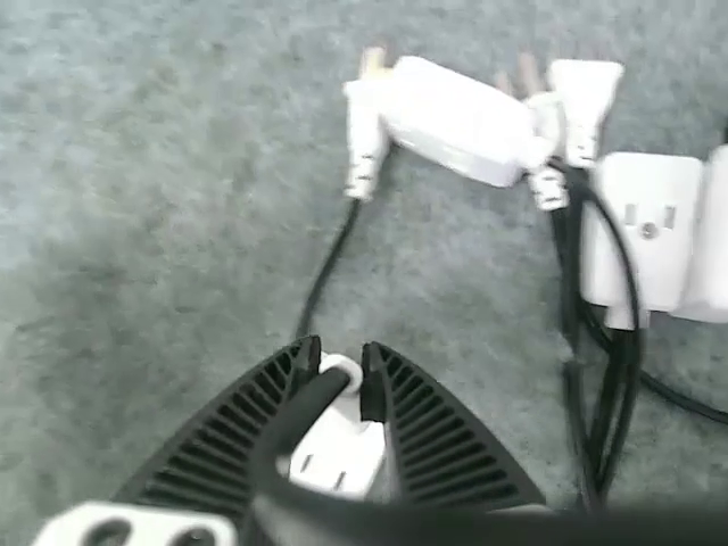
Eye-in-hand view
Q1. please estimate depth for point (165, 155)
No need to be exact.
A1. 20 cm

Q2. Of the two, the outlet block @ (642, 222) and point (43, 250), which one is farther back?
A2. Point (43, 250)

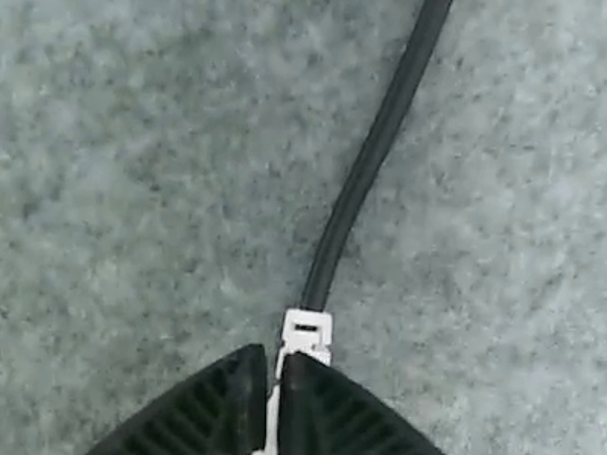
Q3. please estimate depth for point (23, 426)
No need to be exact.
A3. 13 cm

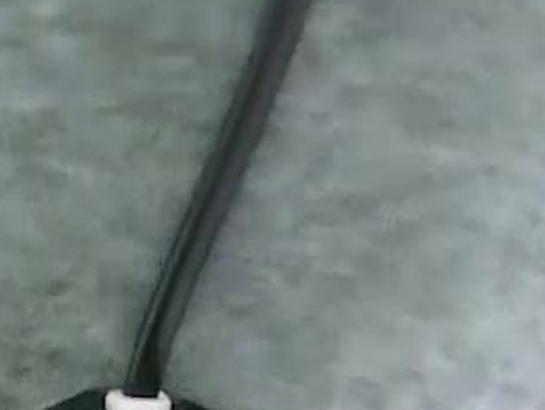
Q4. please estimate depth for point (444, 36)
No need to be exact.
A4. 10 cm

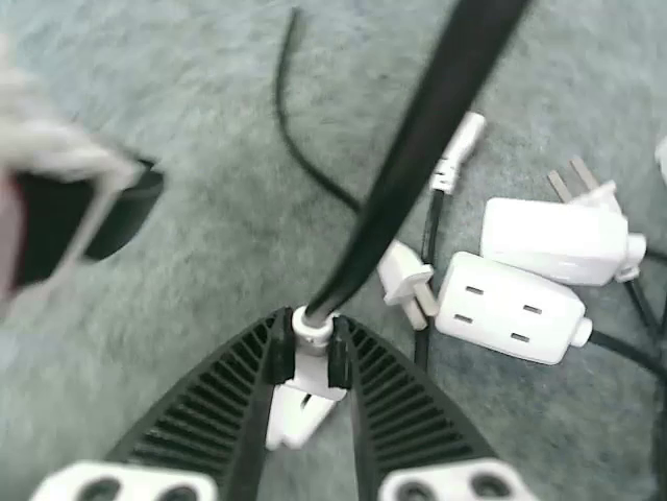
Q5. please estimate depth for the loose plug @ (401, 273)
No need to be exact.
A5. 19 cm

